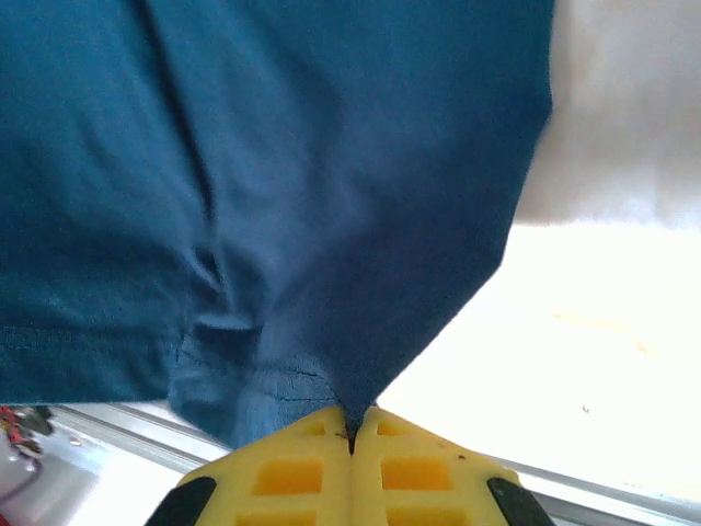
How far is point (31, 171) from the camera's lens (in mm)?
169

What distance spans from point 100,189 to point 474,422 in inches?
6.71

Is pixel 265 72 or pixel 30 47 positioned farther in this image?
pixel 30 47

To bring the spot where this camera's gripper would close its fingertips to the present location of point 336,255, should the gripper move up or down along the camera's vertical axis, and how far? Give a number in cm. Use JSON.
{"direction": "up", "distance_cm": 3.9}

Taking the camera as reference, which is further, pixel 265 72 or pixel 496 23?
pixel 265 72

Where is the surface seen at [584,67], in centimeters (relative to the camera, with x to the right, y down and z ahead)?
(5.4, -4.6, 9.8)

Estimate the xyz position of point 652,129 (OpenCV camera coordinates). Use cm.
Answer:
(6.9, -3.2, 9.8)

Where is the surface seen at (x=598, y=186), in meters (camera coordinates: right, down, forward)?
(0.063, -0.021, 0.109)

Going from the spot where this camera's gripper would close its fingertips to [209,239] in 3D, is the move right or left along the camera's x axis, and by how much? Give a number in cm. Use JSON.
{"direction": "left", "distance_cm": 5.2}

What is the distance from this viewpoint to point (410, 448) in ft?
0.237

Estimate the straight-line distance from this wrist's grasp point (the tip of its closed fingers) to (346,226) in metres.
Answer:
0.059

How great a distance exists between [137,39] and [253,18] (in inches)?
1.67

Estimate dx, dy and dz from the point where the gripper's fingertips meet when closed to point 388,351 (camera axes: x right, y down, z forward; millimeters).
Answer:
(10, -12, 29)

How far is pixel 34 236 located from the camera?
0.178 meters

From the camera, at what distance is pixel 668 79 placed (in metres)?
0.093

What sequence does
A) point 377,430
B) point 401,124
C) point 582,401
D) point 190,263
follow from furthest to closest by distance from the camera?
1. point 190,263
2. point 582,401
3. point 401,124
4. point 377,430

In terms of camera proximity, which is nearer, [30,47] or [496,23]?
[496,23]

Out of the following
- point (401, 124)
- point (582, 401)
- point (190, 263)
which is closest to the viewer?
point (401, 124)

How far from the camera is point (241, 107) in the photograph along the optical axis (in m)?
0.124

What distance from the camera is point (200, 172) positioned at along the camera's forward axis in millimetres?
144

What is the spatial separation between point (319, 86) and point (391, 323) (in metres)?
0.068

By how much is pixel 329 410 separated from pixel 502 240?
6.7 centimetres

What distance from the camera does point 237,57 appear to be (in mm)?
118

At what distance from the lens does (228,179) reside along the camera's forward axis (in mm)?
137

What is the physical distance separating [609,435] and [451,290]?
0.082 meters

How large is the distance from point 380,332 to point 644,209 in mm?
75

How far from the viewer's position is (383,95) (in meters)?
0.107
